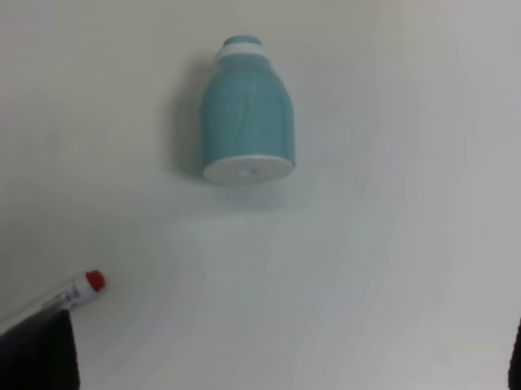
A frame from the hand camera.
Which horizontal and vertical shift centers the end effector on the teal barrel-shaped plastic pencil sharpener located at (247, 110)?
left by 0.7 inches, then up by 0.3 inches
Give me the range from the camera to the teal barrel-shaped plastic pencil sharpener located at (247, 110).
12.5 inches
